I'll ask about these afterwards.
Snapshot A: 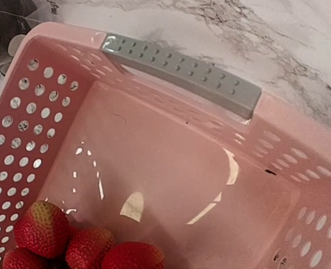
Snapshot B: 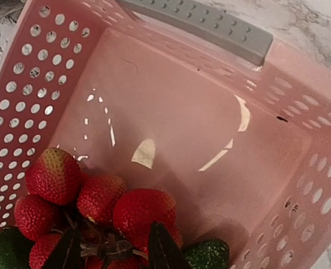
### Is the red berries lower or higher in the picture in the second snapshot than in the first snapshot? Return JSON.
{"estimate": "higher"}

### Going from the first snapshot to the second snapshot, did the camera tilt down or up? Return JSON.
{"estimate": "down"}

